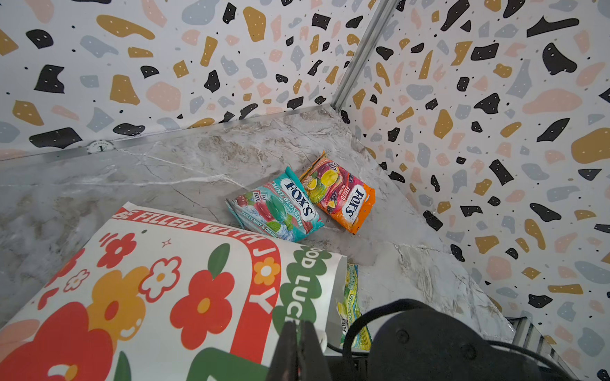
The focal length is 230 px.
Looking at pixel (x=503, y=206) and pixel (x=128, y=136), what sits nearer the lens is pixel (x=128, y=136).
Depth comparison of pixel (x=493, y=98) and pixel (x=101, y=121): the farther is pixel (x=493, y=98).
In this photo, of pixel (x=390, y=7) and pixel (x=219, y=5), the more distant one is pixel (x=390, y=7).
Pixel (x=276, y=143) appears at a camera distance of 564 mm.
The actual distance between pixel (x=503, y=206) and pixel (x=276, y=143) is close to 546 mm.
